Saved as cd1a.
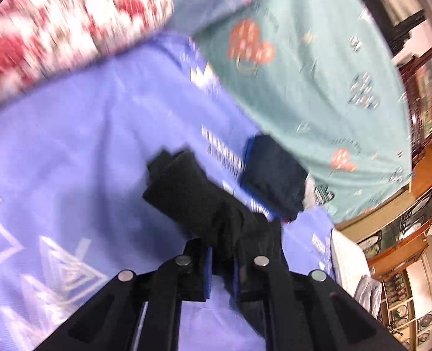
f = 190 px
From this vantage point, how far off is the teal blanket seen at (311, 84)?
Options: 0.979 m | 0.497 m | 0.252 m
0.497 m
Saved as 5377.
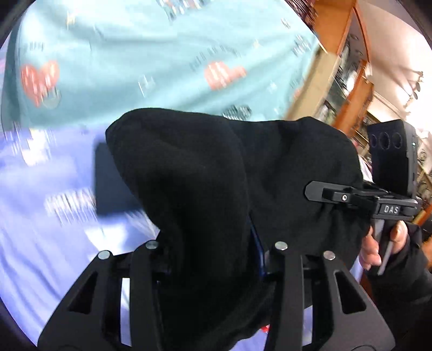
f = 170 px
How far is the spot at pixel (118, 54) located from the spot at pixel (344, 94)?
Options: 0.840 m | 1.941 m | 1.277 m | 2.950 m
1.941 m
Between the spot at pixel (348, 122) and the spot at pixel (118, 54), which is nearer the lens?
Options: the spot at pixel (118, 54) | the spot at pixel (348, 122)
the spot at pixel (118, 54)
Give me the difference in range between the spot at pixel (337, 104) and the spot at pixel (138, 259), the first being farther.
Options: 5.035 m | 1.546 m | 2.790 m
1.546 m
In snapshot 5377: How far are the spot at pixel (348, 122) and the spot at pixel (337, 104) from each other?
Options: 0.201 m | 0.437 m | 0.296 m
0.296 m
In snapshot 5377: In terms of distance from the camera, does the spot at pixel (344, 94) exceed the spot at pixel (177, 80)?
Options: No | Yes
Yes
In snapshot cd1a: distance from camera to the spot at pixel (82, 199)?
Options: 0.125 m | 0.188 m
0.188 m
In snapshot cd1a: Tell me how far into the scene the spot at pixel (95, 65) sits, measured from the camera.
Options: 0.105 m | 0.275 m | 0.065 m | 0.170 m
0.275 m
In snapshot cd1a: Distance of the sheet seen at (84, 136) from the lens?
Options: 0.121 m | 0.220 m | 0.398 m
0.220 m
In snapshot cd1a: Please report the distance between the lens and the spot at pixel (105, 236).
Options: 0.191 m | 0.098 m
0.191 m
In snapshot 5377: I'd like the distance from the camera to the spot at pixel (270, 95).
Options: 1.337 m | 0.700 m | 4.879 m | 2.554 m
0.700 m
